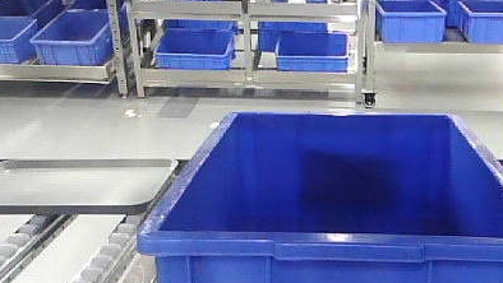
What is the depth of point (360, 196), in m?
0.986
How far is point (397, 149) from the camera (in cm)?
96.0
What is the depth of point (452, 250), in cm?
51.0
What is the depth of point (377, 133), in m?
0.959
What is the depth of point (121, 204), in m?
1.023
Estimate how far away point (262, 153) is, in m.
0.969
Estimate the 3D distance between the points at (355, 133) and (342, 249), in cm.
46.7
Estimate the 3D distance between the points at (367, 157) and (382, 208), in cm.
8.6
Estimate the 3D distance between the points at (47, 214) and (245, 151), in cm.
34.4
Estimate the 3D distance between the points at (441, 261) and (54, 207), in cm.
73.3
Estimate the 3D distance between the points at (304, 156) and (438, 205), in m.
0.222
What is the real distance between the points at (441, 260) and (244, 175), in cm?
51.5
